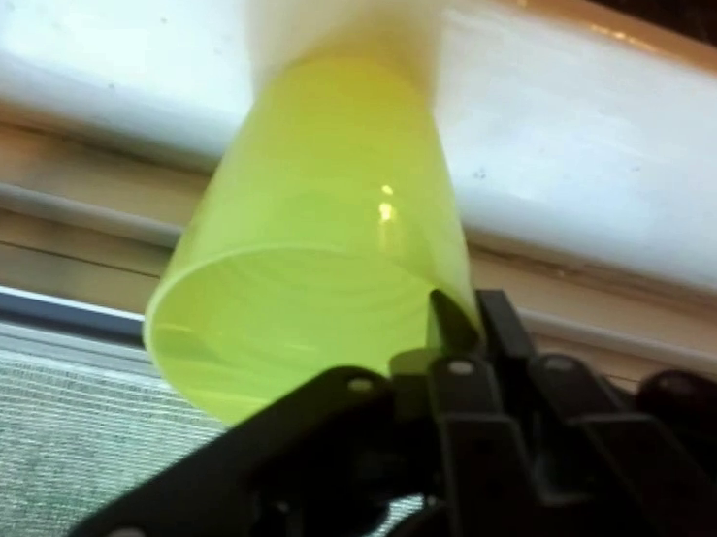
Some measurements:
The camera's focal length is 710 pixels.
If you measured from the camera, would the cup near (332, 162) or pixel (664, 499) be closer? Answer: Pixel (664, 499).
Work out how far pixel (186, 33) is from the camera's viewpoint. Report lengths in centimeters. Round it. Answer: 19 cm.
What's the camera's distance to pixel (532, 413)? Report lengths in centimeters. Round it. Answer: 12 cm.
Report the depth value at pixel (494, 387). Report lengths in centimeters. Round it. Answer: 12 cm.
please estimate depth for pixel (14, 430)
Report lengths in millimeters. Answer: 237 mm.
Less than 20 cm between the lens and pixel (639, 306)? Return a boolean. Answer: False
